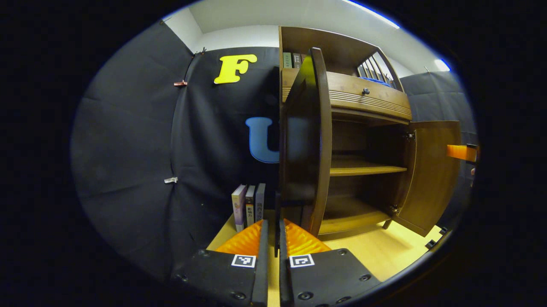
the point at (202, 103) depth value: 760 millimeters
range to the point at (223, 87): 769 millimeters
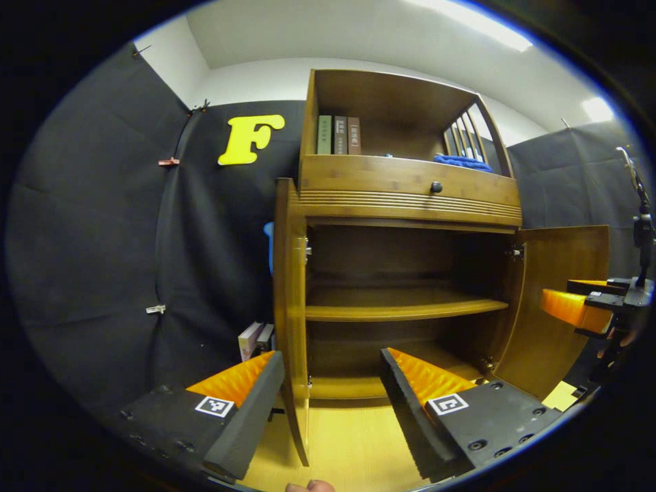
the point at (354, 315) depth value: 459 millimeters
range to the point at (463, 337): 648 millimeters
